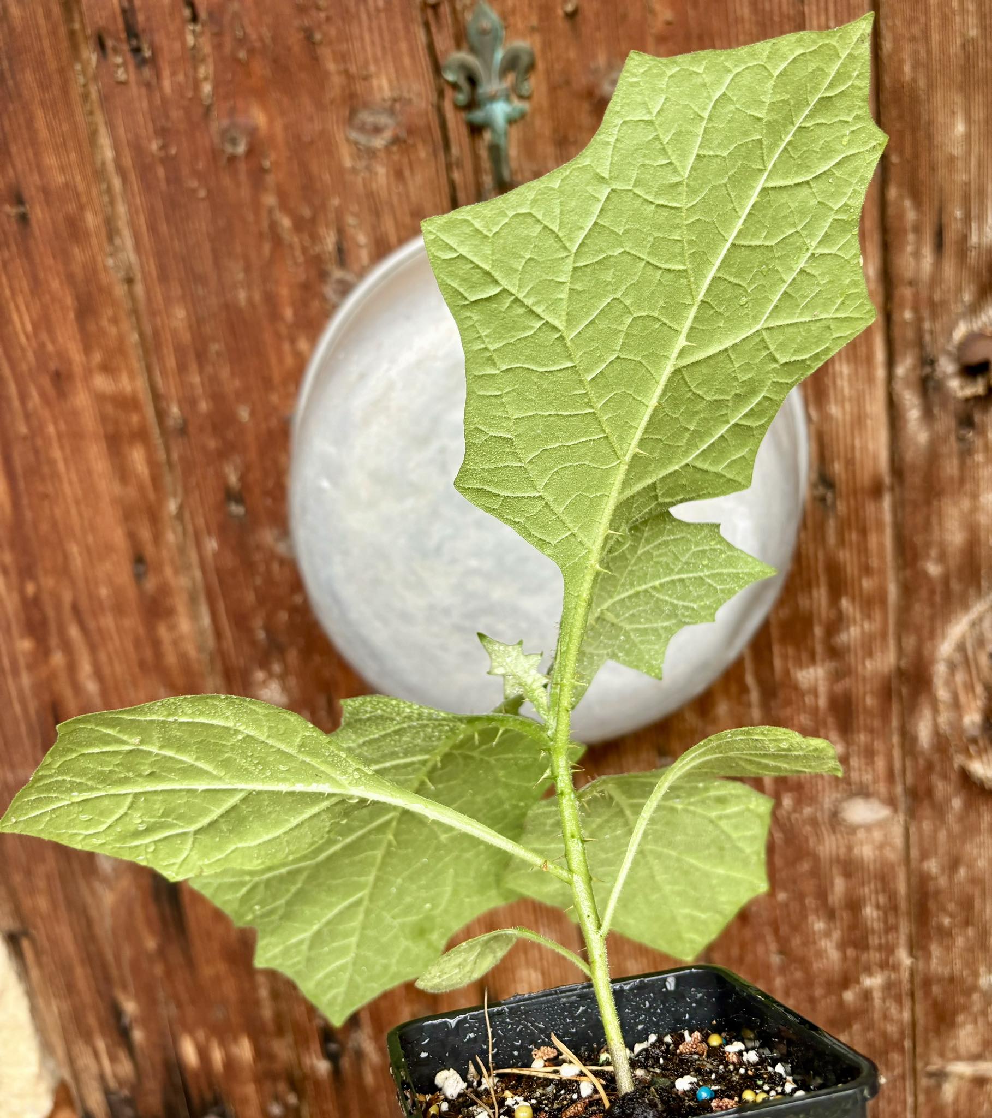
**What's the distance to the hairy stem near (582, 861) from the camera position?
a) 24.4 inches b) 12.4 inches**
b) 12.4 inches

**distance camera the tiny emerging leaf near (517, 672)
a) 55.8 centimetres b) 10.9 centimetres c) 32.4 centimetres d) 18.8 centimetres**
c) 32.4 centimetres

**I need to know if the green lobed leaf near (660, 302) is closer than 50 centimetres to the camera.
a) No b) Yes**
b) Yes

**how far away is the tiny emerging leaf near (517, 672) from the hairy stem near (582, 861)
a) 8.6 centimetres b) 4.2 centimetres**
b) 4.2 centimetres

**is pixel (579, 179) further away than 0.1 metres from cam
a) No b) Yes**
b) Yes

